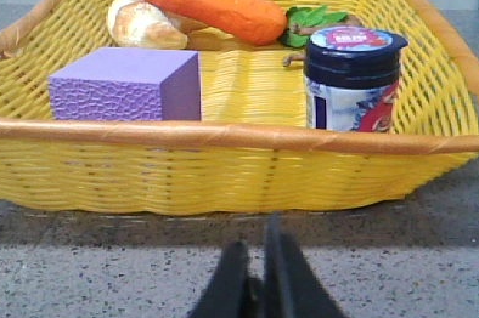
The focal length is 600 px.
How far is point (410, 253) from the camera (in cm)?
27.7
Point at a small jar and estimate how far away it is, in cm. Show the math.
Pixel: (353, 62)
Edges: (304, 73), (397, 84)
Size in pixels = sqrt((397 - 304)^2 + (84 - 73)^2) = 94 px
Real size ≈ 4.5 cm
Depth = focal length * real size / size in pixels = 600 * 4.5 / 94 = 28.7 cm
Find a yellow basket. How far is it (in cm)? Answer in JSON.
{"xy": [90, 158], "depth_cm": 25.9}
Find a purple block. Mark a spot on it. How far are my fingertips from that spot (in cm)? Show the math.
Where the fingertips would meet: at (265, 284), depth ≈ 11.7 cm
Purple block: at (114, 83), depth ≈ 28.9 cm
Ahead = object depth - fingertip depth = 28.9 - 11.7 = 17.2 cm
Right of the fingertips ≈ -6.8 cm
Down from the fingertips ≈ -5.0 cm
Straight-line distance = sqrt(ahead^2 + right^2 + down^2) = sqrt(17.2^2 + (-6.8)^2 + (-5.0)^2) = 19.2 cm
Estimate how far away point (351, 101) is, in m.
0.28
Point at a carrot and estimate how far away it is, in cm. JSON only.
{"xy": [247, 16], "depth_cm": 51.2}
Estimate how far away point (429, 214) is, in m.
0.31
